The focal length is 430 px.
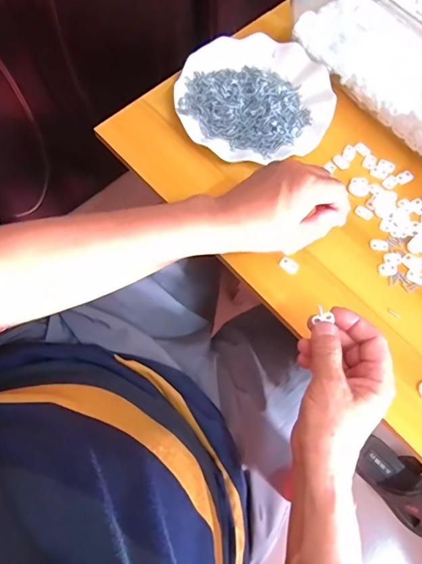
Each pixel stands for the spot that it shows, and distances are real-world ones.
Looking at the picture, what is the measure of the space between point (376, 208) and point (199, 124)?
22.5 cm

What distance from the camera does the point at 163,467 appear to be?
0.319 m

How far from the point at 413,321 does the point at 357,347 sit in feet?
0.340

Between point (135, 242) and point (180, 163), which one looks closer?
point (135, 242)

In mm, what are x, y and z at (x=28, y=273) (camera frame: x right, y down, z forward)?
(-142, -6, 335)

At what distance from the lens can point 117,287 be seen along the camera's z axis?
387 millimetres

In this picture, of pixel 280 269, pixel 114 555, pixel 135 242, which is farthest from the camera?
pixel 280 269

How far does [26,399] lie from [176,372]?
0.494ft

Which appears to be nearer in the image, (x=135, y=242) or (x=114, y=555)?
(x=114, y=555)

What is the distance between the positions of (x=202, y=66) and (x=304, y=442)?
45.0 centimetres

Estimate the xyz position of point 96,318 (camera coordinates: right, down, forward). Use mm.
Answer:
(-122, 39, 456)

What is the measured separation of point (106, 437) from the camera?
1.024 ft

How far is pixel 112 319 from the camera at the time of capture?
0.456 m

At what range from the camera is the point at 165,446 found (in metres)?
0.338

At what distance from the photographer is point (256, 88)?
52.6 centimetres

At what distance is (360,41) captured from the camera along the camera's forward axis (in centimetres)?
53.9

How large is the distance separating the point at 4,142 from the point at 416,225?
704 mm

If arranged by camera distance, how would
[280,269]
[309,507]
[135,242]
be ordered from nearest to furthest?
[309,507], [135,242], [280,269]

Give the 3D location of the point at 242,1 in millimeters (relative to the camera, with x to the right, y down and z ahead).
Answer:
(63, -556, 885)

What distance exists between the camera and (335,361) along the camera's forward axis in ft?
1.126

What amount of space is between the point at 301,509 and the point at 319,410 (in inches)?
3.14

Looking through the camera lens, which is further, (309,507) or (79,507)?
(309,507)

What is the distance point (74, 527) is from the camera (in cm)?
24.2
